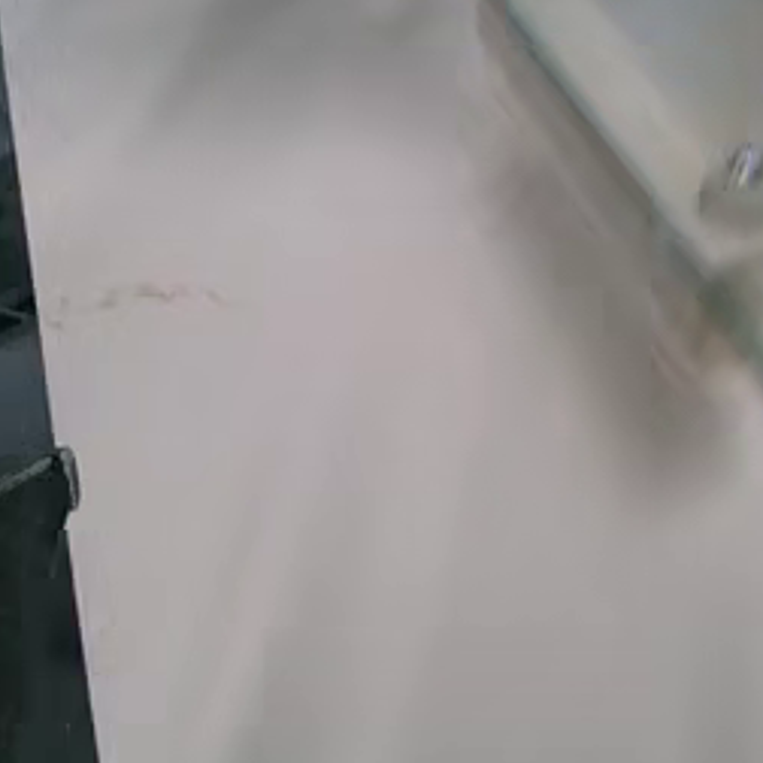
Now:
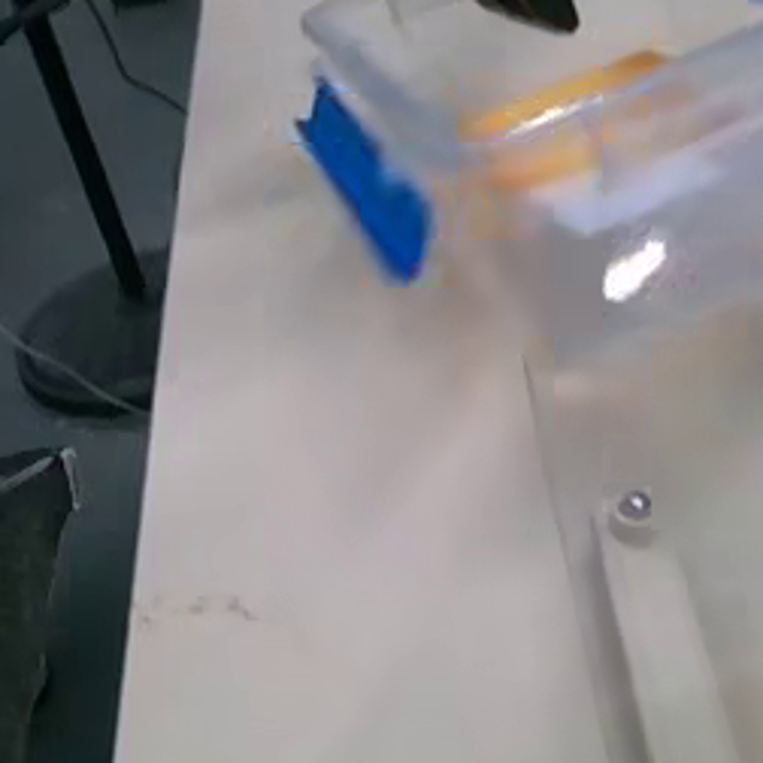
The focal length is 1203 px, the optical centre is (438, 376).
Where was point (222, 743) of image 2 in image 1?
[168, 412]
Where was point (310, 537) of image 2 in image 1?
[213, 221]
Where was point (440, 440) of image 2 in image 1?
[327, 111]
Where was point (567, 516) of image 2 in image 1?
[475, 140]
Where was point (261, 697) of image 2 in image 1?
[199, 365]
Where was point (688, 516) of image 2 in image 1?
[598, 110]
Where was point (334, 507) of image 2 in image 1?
[231, 191]
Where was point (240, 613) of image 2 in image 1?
[157, 301]
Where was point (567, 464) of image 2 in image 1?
[463, 99]
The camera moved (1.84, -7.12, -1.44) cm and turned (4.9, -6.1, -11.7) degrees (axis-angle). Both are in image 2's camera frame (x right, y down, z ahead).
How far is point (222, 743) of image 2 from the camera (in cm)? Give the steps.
In image 1: (168, 412)
Lens distortion: small
With the camera's turn undone = (168, 412) rotated by (-4.9, 6.1, 11.7) degrees = (286, 471)
Parallax in y = 471 - 743 = -272 px
Pixels from centre = 471 - 376 = 95 px
Depth = (focal length * move down - pixels from centre * move ahead) / parallax = (1203 * (-7.12) - 95 * (-1.44)) / (-272) = (-8565.36 - (-136.8)) / (-272) = -8428.56 / (-272) = 31.0 cm
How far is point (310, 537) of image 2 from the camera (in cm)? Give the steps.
In image 1: (213, 221)
Lens distortion: small
With the camera's turn undone = (213, 221) rotated by (-4.9, 6.1, 11.7) degrees = (369, 297)
Parallax in y = 297 - 537 = -240 px
Pixels from centre = 297 - 376 = -79 px
Depth = (focal length * move down - pixels from centre * move ahead) / parallax = (1203 * (-7.12) - (-79) * (-1.44)) / (-240) = (-8565.36 - 113.76) / (-240) = -8679.12 / (-240) = 36.2 cm
